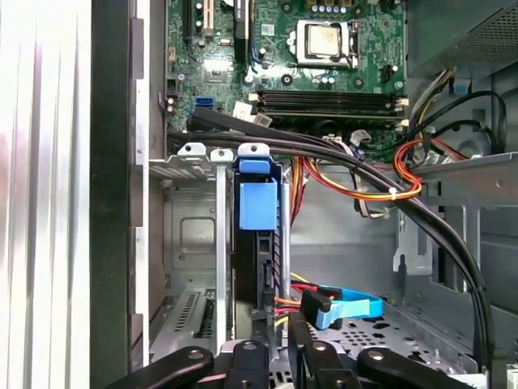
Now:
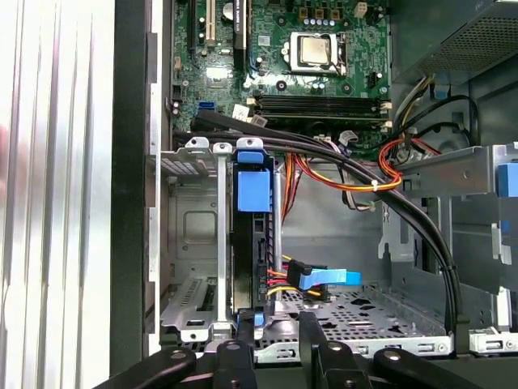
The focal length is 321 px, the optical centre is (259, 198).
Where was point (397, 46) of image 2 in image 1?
[414, 36]
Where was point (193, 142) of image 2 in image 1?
[188, 148]
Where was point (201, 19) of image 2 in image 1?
[199, 6]
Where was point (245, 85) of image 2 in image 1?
[247, 79]
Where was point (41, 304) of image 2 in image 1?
[26, 318]
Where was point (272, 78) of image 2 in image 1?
[276, 71]
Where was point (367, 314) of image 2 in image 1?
[381, 334]
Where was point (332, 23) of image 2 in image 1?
[343, 10]
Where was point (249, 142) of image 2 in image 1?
[253, 148]
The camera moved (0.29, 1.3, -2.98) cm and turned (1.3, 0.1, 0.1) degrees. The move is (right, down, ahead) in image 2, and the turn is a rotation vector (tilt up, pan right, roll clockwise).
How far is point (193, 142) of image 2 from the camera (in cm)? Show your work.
In image 1: (188, 148)
Lens distortion: small
Without the rotation = (188, 148) rotated by (-1.3, -0.1, -0.1) degrees = (188, 156)
Shift in y = 156 - 142 = 14 px
Pixels from centre = 156 - 198 = -42 px
Depth = (focal length · move down - pixels from centre · move ahead) / shift = (321 · 1.3 - (-42) · (-2.98)) / 14 = (417.3 - 125.16) / 14 = 292.14 / 14 = 20.9 cm
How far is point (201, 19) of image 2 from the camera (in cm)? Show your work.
In image 1: (199, 6)
Lens distortion: small
Without the rotation = (199, 6) rotated by (-1.3, -0.1, -0.1) degrees = (199, 16)
Shift in y = 16 - 19 = -3 px, too small to triangulate
Estimated depth ≈ 34.1 cm
